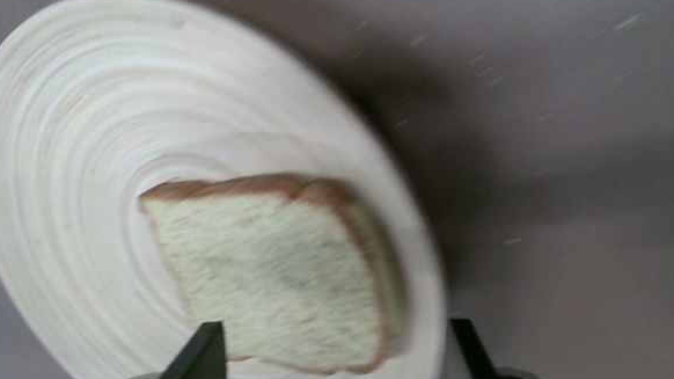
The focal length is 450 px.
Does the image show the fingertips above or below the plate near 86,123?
Below.
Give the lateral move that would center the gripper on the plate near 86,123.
Left by 15.0 centimetres.
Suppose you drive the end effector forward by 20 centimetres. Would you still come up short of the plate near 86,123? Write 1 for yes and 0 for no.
0
